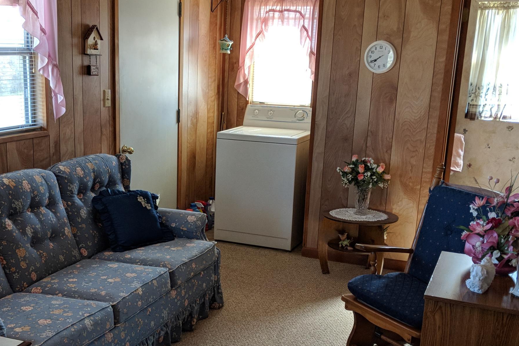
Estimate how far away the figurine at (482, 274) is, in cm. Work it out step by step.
Edges: (489, 255), (475, 292)
Real size ≈ 14.9 cm
Size in the image = sqrt((489 - 475)^2 + (292 - 255)^2) = 40 px
Focal length ≈ 680 px
Distance from the camera = focal length * real size / size in the image = 680 * 14.9 / 40 = 253.3 cm
